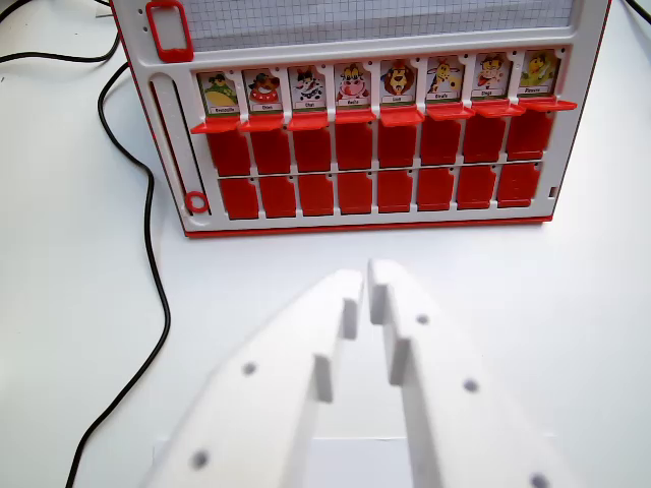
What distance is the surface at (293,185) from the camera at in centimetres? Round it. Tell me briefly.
Close to 28 cm.
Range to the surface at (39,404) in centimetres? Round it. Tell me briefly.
It's 27 cm away.
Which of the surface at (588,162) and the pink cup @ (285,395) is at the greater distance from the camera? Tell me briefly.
I don't see any pink cup in this image.
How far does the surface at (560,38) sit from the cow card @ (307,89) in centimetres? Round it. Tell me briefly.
Close to 17 cm.
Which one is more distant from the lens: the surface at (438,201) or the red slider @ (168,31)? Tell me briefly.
The farther one is the surface at (438,201).
